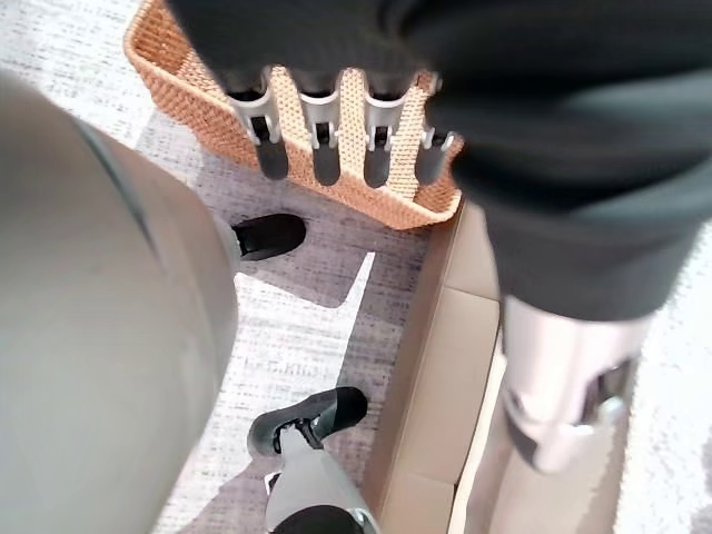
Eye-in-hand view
the spot at pixel x=171, y=62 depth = 45.3 centimeters.
the spot at pixel x=638, y=421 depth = 30.2 centimeters.
the spot at pixel x=51, y=427 camera range = 13.2 centimeters.
lens-to-spot at pixel x=603, y=484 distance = 30.9 centimeters.
the spot at pixel x=332, y=364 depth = 67.0 centimeters.
more distant: the spot at pixel x=346, y=266 or the spot at pixel x=450, y=433 = The spot at pixel x=346, y=266.
dist the spot at pixel x=638, y=421 to the spot at pixel x=332, y=364 = 47.6 centimeters.
